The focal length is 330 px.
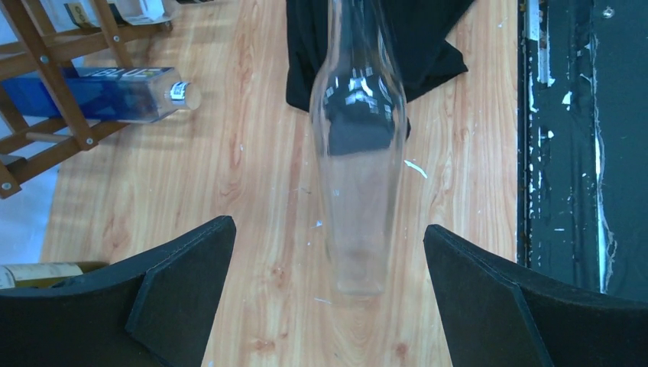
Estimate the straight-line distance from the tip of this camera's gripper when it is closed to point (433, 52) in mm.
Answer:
102

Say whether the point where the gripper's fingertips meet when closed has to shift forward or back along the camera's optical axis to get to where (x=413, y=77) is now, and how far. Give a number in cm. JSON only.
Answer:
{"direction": "forward", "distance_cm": 2.1}

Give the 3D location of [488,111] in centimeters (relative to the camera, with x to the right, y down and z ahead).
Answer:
(18.6, -8.9, 38.4)

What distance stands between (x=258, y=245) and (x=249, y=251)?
1.6 centimetres

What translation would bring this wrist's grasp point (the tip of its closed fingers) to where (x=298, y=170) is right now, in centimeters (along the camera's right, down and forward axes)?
(-4.1, -4.1, 29.0)

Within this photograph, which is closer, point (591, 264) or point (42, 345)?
point (42, 345)

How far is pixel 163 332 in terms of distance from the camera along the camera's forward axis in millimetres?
90

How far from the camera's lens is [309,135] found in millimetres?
443

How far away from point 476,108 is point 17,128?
616 mm

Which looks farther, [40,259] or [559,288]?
[40,259]

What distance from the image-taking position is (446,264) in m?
0.121

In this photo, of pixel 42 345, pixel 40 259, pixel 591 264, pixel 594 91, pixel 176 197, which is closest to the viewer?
pixel 42 345

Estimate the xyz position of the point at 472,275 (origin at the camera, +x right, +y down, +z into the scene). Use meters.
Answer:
(0.043, 0.027, 0.099)

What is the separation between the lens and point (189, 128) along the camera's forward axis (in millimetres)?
500

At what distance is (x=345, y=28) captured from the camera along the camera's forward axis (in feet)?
0.527

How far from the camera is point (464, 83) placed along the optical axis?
1.304ft

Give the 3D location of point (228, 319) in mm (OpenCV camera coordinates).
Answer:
(-133, 174, 430)

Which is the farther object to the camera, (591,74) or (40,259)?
(40,259)

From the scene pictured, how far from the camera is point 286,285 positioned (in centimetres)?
41.6

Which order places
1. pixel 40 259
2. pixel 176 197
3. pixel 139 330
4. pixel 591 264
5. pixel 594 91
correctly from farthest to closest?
pixel 40 259 → pixel 176 197 → pixel 594 91 → pixel 591 264 → pixel 139 330

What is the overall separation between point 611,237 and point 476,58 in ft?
0.796

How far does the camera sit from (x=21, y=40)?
36.0 cm

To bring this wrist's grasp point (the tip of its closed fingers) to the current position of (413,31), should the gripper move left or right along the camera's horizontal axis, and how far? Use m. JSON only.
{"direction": "right", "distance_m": 0.040}

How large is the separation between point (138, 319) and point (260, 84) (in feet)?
1.454

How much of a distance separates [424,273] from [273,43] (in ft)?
1.249

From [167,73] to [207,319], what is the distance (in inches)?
15.58

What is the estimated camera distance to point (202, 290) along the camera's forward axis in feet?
0.378
